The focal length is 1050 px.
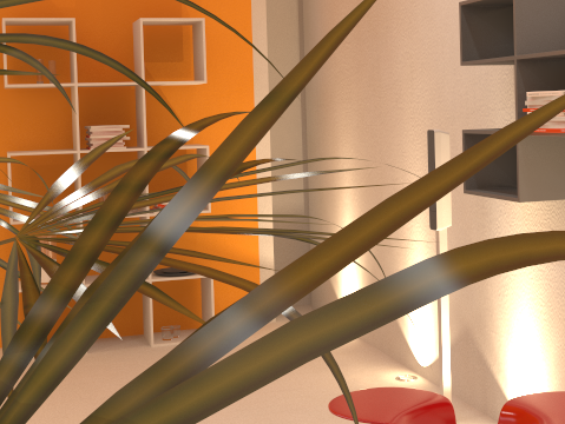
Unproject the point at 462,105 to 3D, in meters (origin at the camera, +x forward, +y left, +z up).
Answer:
(4.83, -0.84, 0.50)

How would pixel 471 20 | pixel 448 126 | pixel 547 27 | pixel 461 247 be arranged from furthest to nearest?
pixel 448 126, pixel 471 20, pixel 547 27, pixel 461 247

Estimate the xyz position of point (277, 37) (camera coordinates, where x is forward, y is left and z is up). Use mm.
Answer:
(7450, 34, 1255)

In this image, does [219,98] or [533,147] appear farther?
[219,98]

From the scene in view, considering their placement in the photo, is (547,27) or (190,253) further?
(547,27)

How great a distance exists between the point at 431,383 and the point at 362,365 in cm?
53

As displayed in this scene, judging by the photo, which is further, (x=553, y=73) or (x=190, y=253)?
(x=553, y=73)

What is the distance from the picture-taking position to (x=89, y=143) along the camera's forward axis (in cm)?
647

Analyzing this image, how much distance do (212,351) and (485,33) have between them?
12.2 ft

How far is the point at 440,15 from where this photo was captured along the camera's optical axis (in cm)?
501

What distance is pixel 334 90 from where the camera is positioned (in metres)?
6.70

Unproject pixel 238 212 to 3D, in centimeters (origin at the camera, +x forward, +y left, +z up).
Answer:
(697, 29, 0)

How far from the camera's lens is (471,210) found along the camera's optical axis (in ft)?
15.8

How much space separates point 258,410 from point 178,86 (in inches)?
99.9

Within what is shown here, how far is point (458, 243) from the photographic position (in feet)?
16.3

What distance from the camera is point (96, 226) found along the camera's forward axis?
884 millimetres

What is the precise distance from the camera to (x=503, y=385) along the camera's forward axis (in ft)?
15.2

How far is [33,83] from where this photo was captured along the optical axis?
656 cm

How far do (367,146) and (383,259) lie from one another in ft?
2.24

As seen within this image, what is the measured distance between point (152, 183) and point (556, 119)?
3.74 meters

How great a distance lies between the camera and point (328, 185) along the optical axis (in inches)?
273

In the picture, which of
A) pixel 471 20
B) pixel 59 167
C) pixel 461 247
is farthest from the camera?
pixel 59 167

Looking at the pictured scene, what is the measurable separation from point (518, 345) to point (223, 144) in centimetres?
384
